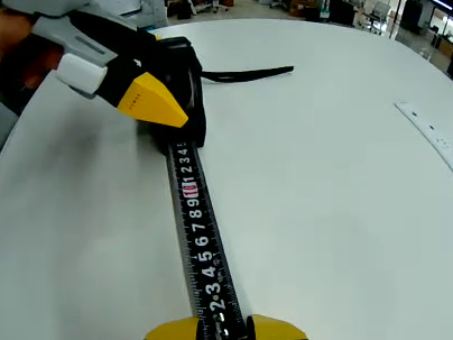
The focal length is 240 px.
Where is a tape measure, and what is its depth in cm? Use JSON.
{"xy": [213, 295], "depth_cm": 11.7}
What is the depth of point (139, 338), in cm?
11.7
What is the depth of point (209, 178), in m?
0.179
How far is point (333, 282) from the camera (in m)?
0.135
